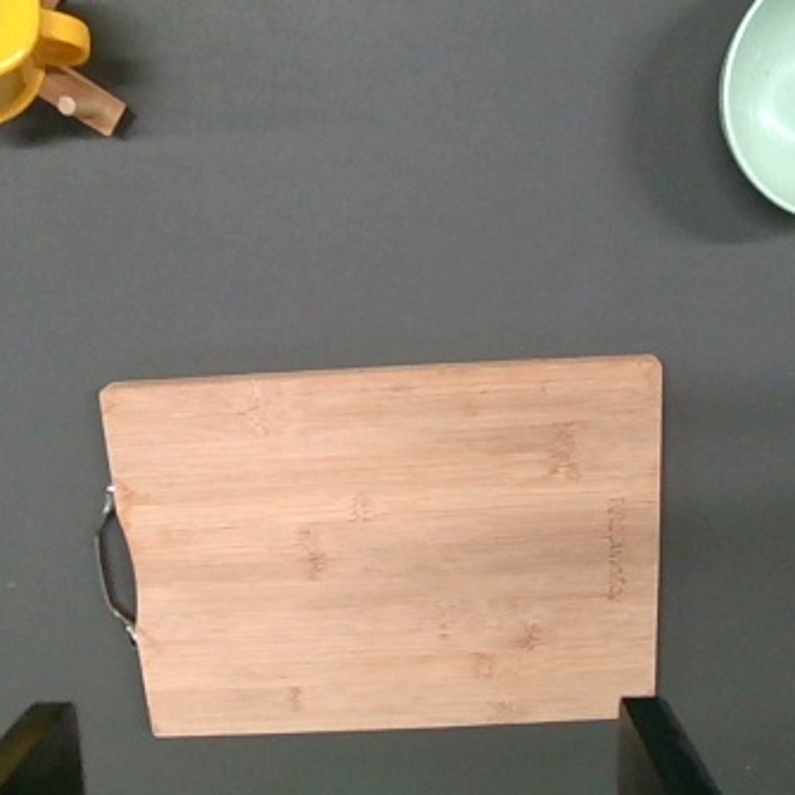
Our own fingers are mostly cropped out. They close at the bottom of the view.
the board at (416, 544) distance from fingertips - 39.8 cm.
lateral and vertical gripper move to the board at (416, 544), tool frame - 1.3 cm to the right; 5.4 cm down.
